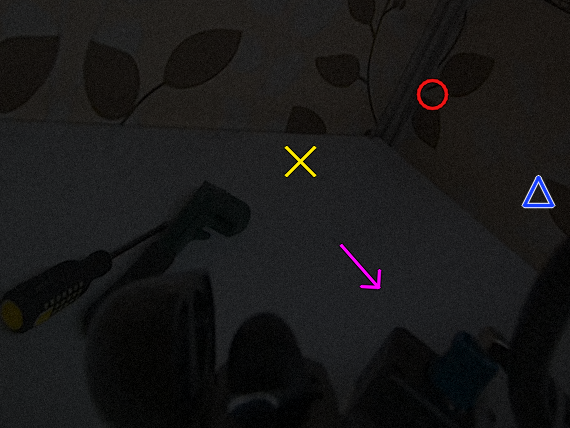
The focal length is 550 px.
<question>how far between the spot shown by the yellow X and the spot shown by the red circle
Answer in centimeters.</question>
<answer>34.2 centimeters.</answer>
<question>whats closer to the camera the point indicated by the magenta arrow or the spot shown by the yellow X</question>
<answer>The point indicated by the magenta arrow.</answer>
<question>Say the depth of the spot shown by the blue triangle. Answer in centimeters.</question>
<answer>84.1 centimeters.</answer>
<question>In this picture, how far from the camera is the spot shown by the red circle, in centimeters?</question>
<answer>95.9 centimeters.</answer>
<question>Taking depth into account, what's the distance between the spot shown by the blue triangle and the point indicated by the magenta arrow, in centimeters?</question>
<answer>39.4 centimeters.</answer>
